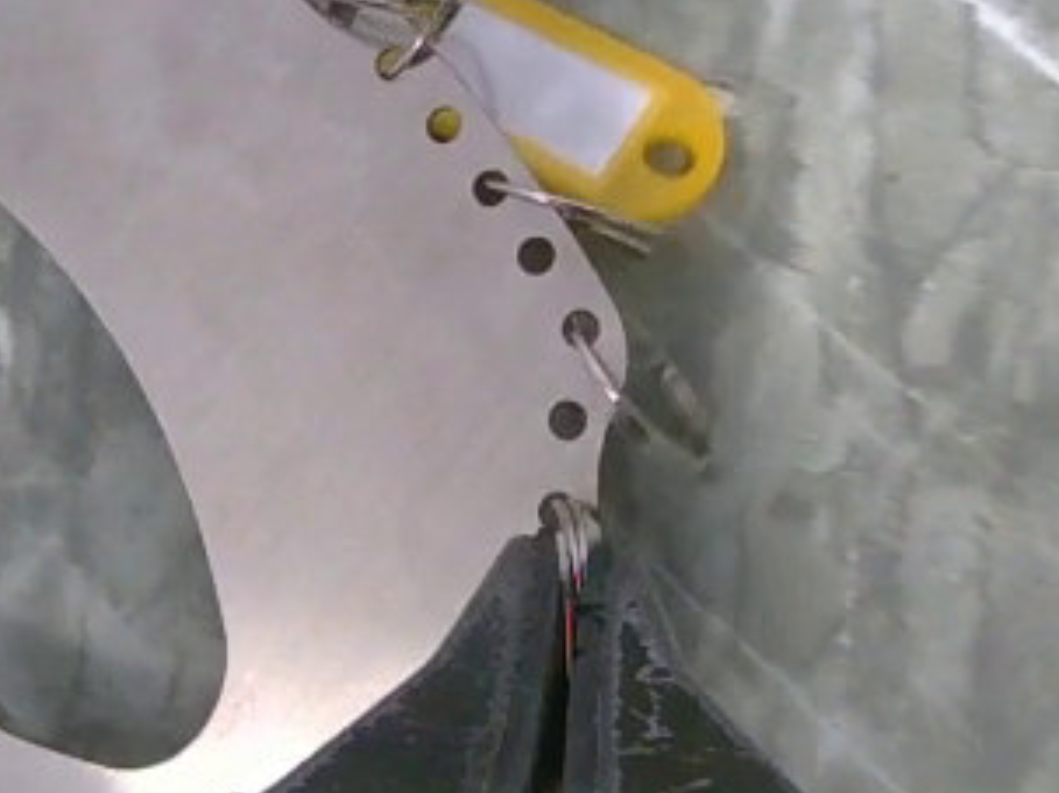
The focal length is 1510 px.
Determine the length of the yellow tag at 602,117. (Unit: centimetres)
around 4 cm
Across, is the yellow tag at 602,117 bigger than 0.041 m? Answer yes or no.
no
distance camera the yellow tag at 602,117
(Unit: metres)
around 0.17 m
